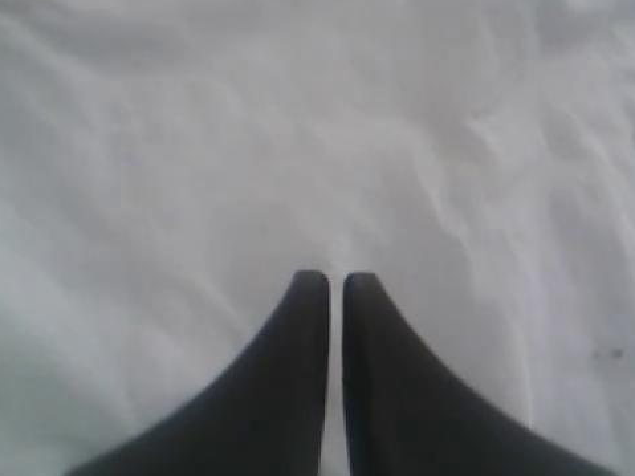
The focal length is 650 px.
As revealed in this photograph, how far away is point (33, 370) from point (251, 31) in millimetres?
102

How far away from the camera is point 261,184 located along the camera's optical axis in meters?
0.179

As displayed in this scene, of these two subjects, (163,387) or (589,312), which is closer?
(163,387)

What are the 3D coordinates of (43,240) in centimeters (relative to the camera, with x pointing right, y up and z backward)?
(-6.3, 0.0, -15.5)

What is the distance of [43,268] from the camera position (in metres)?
0.154

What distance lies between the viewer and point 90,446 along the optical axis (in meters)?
0.155

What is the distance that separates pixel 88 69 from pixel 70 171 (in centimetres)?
2.6

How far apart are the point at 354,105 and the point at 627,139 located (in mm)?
116

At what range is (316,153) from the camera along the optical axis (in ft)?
0.615

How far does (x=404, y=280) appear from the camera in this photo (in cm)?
19.6

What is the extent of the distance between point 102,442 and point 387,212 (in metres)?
0.096

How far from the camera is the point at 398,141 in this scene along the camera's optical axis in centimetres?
19.9

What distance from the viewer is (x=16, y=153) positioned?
15.5 cm

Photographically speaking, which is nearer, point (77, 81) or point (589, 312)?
point (77, 81)

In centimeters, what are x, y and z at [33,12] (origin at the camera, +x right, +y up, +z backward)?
(-6.8, 5.4, -15.8)

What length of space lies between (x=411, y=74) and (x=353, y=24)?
25mm

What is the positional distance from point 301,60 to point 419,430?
137mm

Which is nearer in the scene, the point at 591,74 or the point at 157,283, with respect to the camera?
the point at 157,283

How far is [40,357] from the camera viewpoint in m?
0.152

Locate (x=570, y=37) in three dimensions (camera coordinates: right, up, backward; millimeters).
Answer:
(94, 74, -234)

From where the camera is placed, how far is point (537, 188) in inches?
8.69
